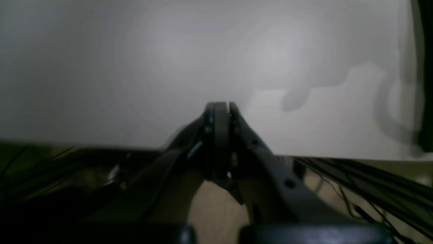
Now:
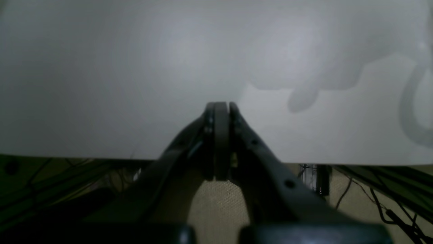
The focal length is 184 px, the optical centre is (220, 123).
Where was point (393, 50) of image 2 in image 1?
[368, 57]
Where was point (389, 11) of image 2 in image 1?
[365, 22]
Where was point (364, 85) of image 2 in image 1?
[343, 86]
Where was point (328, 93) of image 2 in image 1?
[313, 91]
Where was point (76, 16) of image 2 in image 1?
out of view
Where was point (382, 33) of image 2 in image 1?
[359, 41]
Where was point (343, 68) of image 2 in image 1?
[326, 70]
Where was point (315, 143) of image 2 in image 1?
[300, 136]
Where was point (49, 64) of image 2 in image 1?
[35, 44]
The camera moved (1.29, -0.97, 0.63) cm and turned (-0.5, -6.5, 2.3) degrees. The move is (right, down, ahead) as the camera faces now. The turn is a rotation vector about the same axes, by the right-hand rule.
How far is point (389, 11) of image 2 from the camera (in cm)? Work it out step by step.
In image 1: (365, 22)
Lens distortion: small
Corrected for the turn = (365, 22) rotated by (0.5, 6.5, -2.3) degrees = (398, 2)
Parallax in x = 398 - 389 = 9 px, too small to triangulate
Estimated depth ≈ 14.1 cm
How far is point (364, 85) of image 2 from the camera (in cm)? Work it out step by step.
In image 1: (343, 86)
Lens distortion: small
Corrected for the turn = (343, 86) rotated by (0.5, 6.5, -2.3) degrees = (374, 75)
Parallax in x = 374 - 364 = 10 px
Pixels from centre = 374 - 220 = 154 px
Depth = (focal length × move right - pixels from centre × move ahead) / parallax = (184 × 1.29 - 154 × 0.63) / 10 = (237.36 - 97.02) / 10 = 140.34 / 10 = 14.0 cm
